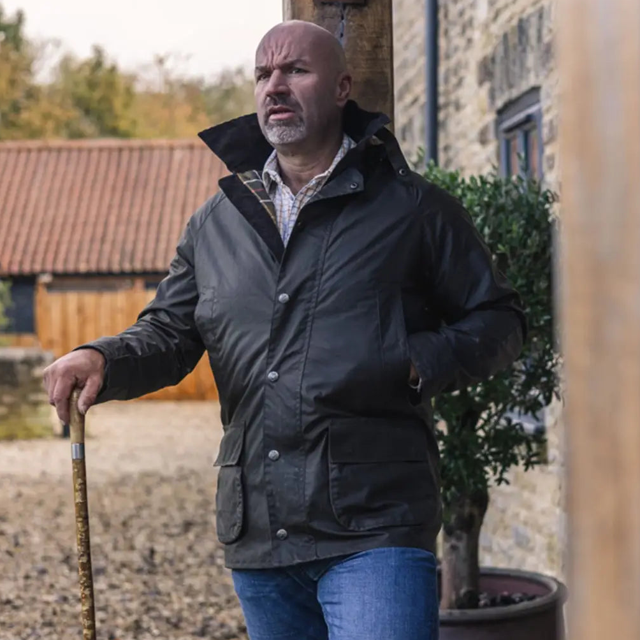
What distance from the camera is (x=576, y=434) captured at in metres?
1.07

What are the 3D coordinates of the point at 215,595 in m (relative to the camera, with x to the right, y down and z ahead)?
(-0.56, 1.49, 6.79)

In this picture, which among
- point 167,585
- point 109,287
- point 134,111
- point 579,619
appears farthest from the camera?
point 134,111

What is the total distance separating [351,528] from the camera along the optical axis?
2.53 meters

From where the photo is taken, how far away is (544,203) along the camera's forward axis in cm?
458

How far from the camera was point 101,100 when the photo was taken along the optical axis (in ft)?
113

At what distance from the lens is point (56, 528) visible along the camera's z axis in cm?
893

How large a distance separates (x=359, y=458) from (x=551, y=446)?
3453mm

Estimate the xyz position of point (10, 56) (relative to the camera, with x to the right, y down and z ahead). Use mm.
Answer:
(-8572, -7301, 34689)

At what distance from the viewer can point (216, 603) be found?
660 centimetres

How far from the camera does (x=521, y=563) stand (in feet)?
21.5

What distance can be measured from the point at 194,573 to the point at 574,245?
6509mm

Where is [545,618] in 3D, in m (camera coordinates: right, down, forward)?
(0.76, 1.00, 4.21)

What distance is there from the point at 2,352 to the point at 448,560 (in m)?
11.4

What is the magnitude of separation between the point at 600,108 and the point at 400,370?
159cm

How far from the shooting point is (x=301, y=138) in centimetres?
270

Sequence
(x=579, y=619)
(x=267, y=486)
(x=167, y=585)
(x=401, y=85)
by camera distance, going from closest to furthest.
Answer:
1. (x=579, y=619)
2. (x=267, y=486)
3. (x=167, y=585)
4. (x=401, y=85)

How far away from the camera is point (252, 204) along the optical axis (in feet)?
9.02

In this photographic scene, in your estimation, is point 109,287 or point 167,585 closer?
point 167,585

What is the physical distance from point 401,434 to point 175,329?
60cm

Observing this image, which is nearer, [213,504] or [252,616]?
[252,616]

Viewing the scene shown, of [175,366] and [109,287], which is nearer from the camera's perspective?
[175,366]

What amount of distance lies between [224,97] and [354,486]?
41.6 m
